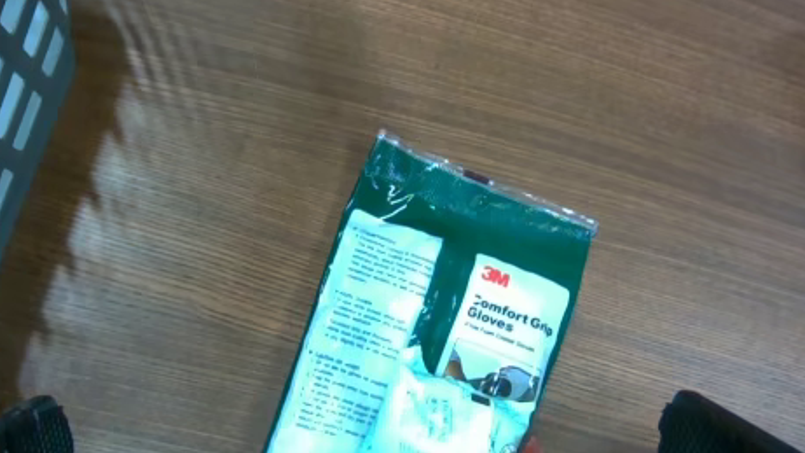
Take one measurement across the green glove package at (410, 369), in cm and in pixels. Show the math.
Real size ≈ 12.4 cm
Endpoints: (306, 334), (531, 411)
Size in pixels = √((531 − 306)² + (411 − 334)²) = 238 px
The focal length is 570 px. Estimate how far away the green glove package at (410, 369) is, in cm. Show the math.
Distance = focal length × real size ÷ size in pixels = 570 × 12.4 ÷ 238 = 29.7 cm
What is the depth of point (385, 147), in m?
0.315
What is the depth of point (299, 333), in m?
0.303
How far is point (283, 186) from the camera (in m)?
0.312
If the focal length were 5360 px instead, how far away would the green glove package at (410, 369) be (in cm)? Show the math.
Distance = focal length × real size ÷ size in pixels = 5360 × 12.4 ÷ 238 = 279.3 cm
